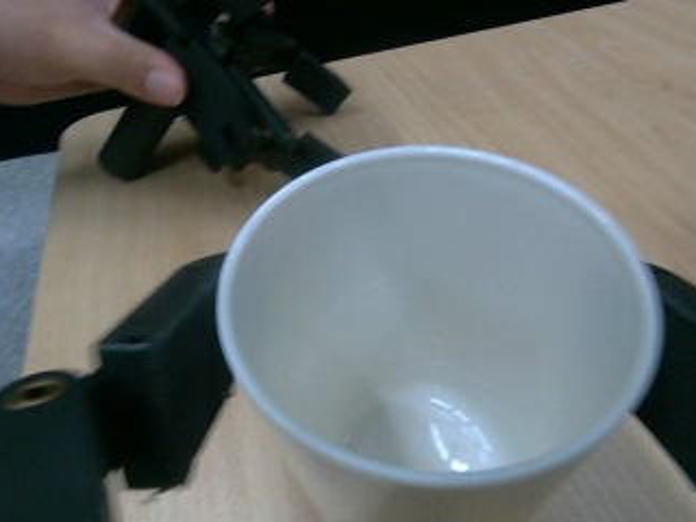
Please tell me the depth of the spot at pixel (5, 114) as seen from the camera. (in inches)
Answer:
43 inches
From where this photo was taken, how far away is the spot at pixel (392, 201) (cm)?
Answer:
11 centimetres
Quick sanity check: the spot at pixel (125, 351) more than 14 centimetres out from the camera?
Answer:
no
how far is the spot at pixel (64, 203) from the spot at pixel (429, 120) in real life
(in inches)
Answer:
9 inches
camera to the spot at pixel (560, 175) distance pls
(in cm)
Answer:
26 centimetres
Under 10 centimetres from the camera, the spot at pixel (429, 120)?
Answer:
no
